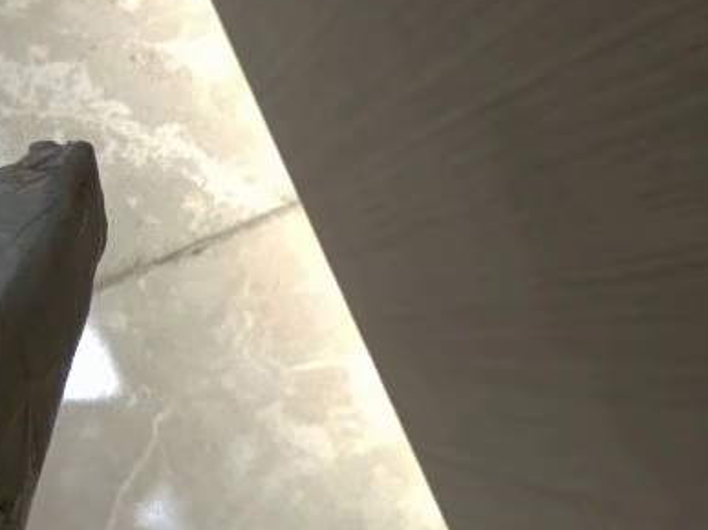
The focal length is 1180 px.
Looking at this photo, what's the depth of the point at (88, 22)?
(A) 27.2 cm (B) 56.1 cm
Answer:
B
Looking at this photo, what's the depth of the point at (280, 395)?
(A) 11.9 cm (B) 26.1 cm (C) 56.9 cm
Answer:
C
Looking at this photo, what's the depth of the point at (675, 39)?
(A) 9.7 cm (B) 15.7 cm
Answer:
B
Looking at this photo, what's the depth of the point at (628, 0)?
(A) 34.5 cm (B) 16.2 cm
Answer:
B
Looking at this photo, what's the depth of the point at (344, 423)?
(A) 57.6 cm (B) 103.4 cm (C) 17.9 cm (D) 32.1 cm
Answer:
A
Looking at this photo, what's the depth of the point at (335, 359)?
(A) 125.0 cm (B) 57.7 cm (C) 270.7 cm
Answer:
B
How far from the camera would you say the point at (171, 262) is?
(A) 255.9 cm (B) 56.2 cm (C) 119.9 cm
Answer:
B
